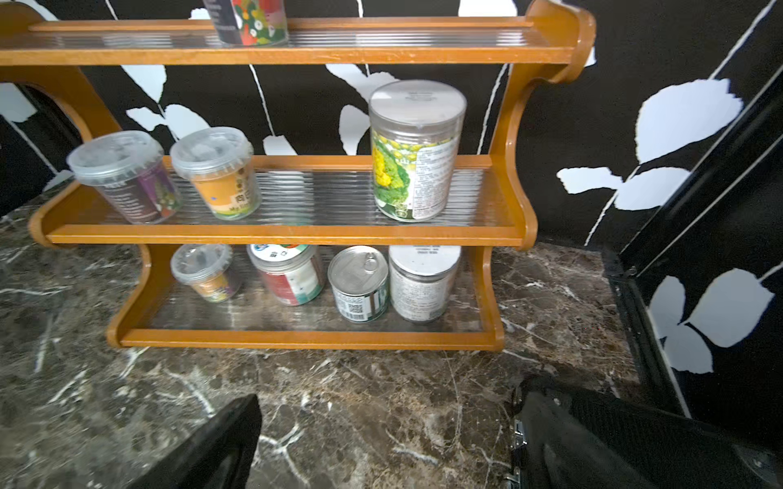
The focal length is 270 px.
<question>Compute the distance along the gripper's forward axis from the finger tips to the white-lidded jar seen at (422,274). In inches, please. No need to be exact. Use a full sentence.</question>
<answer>The gripper's remaining advance to be level with the white-lidded jar seen at (422,274) is 7 in.</answer>
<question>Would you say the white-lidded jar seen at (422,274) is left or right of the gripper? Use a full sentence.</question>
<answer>To reach the white-lidded jar seen at (422,274), the hand has to go right.</answer>
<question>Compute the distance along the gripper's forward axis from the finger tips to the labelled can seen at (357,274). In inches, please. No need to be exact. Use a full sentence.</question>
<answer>The forward distance from the fingertips along the gripper's axis to the labelled can seen at (357,274) is 9 in.</answer>
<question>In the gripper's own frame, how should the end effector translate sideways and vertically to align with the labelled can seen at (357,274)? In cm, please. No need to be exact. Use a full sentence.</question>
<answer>The alignment correction needed for the labelled can seen at (357,274) in the end effector's frame is 4 cm to the left and 9 cm down.</answer>
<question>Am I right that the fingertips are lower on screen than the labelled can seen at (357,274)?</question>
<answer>Yes.</answer>
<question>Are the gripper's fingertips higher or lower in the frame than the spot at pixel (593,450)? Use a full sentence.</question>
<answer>In the frame, the gripper's fingertips appear higher than the spot at pixel (593,450).</answer>
